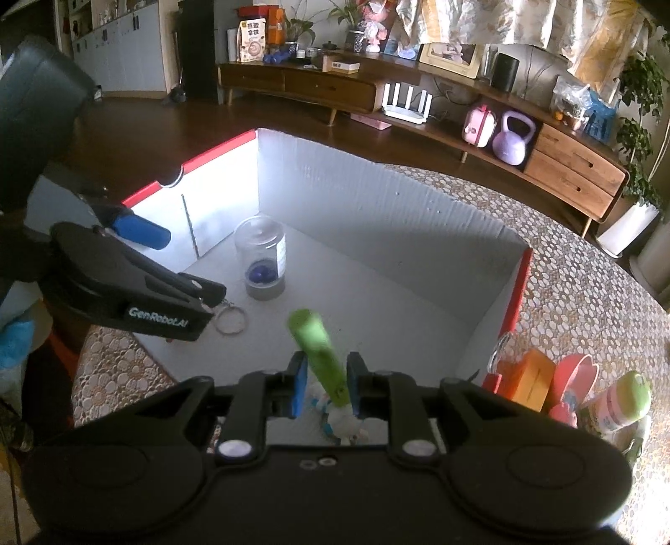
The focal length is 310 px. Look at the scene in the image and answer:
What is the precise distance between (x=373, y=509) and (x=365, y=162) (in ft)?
0.811

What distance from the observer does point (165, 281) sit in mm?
138

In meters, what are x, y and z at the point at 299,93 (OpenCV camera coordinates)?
(-0.174, -1.133, 1.587)

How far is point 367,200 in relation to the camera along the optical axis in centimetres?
26.6

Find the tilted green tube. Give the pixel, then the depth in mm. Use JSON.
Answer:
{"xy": [320, 354], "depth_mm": 133}

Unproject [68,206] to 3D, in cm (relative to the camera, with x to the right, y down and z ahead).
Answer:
(-12.9, -4.0, 11.1)

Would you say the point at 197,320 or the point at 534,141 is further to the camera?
the point at 534,141

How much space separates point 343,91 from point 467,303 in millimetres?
1606

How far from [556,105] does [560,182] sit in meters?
0.402

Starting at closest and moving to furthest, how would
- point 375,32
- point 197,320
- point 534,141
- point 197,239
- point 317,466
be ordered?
point 317,466 → point 197,320 → point 197,239 → point 534,141 → point 375,32

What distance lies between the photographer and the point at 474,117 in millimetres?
1225

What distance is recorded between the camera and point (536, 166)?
1.176m

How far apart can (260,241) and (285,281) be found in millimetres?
66

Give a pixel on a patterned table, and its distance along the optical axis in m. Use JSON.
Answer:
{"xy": [586, 294], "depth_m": 0.320}

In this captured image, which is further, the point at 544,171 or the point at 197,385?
the point at 544,171

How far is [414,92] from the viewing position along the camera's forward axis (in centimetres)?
142.6

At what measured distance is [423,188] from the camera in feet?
0.750

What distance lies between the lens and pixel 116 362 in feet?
0.744

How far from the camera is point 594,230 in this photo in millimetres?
1241
